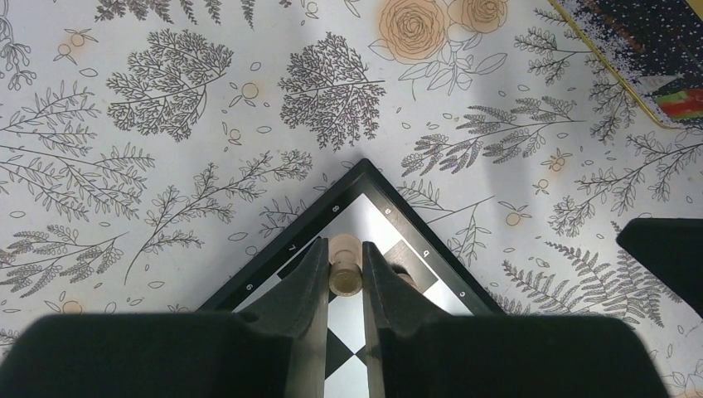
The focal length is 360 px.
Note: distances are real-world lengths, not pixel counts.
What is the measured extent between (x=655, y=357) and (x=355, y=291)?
0.743 feet

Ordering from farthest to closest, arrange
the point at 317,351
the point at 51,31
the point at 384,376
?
the point at 51,31 > the point at 317,351 > the point at 384,376

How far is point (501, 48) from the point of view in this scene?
204 mm

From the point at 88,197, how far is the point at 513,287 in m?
0.255

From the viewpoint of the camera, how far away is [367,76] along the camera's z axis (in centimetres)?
20.2

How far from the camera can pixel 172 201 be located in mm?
203

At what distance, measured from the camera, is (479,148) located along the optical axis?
0.209 meters

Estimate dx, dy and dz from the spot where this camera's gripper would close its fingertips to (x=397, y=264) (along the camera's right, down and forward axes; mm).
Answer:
(26, 15, 47)

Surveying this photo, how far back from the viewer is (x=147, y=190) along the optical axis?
0.201 meters

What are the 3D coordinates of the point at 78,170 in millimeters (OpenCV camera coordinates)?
(-155, -18, 198)

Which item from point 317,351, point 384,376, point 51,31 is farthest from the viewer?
point 51,31

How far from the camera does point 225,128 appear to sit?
0.200 meters

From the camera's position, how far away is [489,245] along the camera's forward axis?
0.705 ft

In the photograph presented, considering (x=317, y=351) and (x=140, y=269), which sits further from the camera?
(x=140, y=269)

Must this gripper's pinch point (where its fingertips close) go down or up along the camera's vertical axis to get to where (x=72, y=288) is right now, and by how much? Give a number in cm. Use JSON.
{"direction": "down", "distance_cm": 3.1}

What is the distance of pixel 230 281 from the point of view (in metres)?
0.193

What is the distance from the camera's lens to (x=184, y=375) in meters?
0.030

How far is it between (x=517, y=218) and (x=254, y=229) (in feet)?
0.515

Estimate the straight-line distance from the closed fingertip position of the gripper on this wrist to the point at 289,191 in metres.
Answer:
0.071

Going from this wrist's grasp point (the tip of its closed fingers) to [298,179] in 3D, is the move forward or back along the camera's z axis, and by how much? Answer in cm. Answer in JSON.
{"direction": "forward", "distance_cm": 5.6}

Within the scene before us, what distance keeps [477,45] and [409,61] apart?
4.1 centimetres

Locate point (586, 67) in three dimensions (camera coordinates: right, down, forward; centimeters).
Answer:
(13.7, -8.0, 20.7)

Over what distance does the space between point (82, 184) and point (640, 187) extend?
0.329 m

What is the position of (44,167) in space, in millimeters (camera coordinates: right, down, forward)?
(-173, -20, 197)

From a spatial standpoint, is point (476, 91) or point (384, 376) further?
point (476, 91)

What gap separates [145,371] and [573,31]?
255 millimetres

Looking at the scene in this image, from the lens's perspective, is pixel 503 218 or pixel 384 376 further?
pixel 503 218
